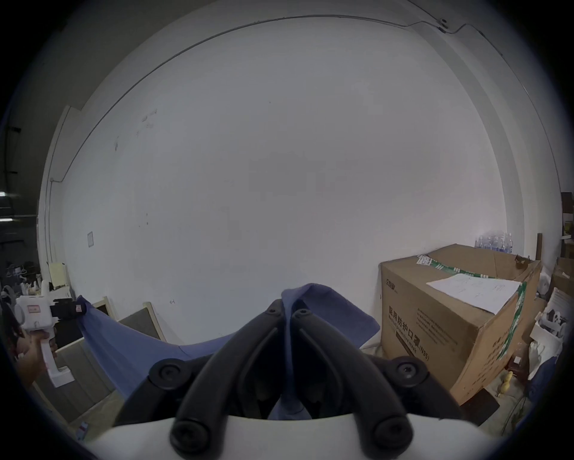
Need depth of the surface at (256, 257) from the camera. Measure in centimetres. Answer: 81.1
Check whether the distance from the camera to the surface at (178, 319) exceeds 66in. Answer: No
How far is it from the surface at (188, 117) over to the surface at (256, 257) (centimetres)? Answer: 99.3
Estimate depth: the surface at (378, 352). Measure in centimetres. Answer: 67.7
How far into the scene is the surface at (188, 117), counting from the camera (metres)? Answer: 0.829
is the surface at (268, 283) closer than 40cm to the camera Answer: No
